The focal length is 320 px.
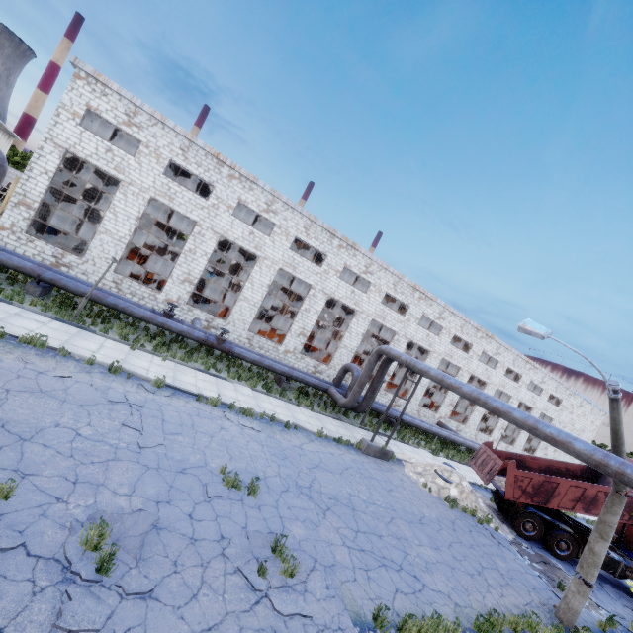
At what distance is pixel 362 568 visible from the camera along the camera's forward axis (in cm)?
790

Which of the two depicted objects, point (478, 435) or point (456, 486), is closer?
point (456, 486)

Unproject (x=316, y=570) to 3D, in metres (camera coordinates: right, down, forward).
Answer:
(-0.01, 5.70, 7.11)

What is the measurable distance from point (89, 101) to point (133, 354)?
47.6 ft

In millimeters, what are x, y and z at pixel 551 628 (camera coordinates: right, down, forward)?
(6952, 9235, 9367)

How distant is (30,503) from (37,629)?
213cm

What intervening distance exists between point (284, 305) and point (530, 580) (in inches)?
1382

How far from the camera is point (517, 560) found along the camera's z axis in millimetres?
12711

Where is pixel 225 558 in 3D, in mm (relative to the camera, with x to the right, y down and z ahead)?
(-1810, 4784, 6262)

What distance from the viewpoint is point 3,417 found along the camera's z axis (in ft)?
22.7

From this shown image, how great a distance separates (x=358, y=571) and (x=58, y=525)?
647cm

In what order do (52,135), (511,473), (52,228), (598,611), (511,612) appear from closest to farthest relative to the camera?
(511,612), (598,611), (511,473), (52,135), (52,228)

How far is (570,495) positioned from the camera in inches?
583

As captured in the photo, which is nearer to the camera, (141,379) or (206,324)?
(141,379)

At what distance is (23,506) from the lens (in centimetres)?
532

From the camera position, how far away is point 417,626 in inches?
272

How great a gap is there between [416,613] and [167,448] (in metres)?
7.31

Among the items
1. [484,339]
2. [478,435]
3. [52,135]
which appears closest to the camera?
[52,135]

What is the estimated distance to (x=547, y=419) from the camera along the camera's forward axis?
39.6 m

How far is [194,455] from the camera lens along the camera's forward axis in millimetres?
8945

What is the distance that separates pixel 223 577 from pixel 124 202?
776 inches

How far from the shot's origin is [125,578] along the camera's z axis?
16.5 feet
